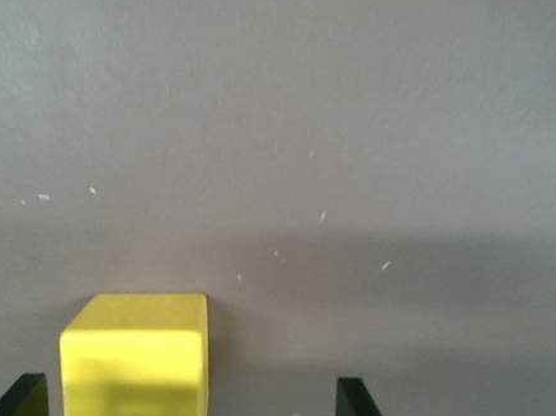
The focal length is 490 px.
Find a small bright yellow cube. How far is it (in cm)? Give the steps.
Position in the image: (133, 376)
Edge pixels: (61, 378), (208, 378)
Apparent size = 208 − 61 = 147 px
Actual size ≈ 5.3 cm
Distance = focal length × actual size / apparent size = 490 × 5.3 / 147 = 17.7 cm
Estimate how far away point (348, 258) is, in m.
0.215
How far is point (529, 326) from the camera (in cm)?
21.9
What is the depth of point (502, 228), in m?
0.213
